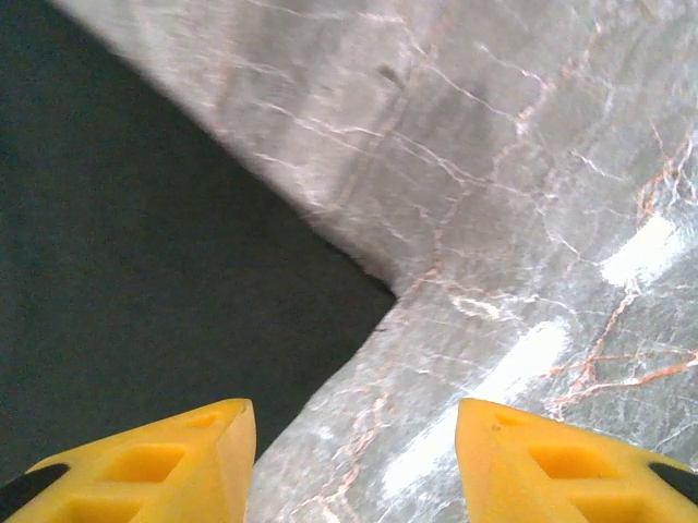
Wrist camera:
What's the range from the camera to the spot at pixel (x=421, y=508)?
0.159 metres

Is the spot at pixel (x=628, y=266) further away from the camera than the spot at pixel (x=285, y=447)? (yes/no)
no

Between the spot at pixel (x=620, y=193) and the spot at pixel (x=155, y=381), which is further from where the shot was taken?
the spot at pixel (x=155, y=381)

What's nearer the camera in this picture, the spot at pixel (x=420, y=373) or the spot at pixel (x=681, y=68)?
the spot at pixel (x=681, y=68)

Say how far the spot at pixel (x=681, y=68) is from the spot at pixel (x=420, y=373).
0.111 metres

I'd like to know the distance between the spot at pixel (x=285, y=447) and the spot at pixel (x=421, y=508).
0.056 metres

